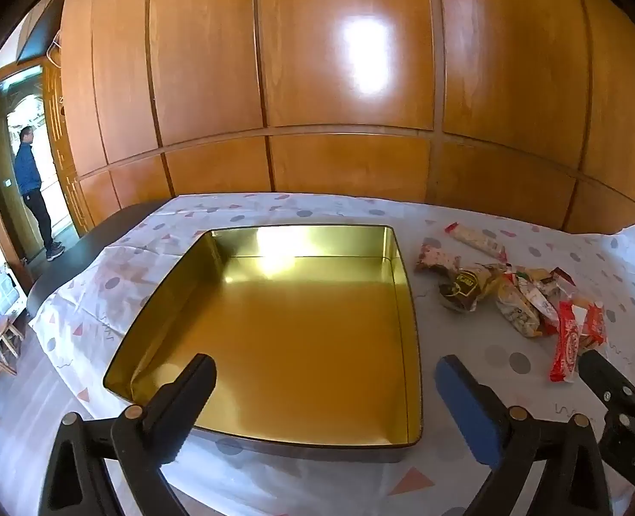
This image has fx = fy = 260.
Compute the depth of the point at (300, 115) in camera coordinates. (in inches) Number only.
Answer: 21.0
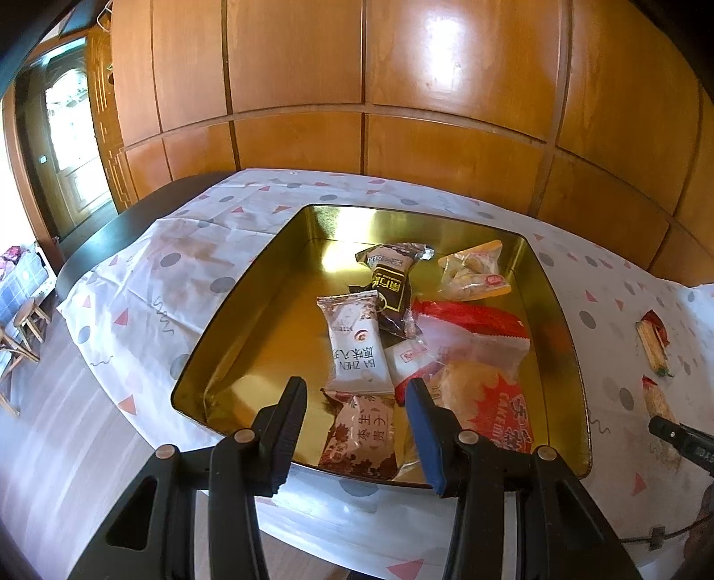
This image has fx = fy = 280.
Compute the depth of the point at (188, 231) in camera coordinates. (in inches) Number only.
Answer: 14.7
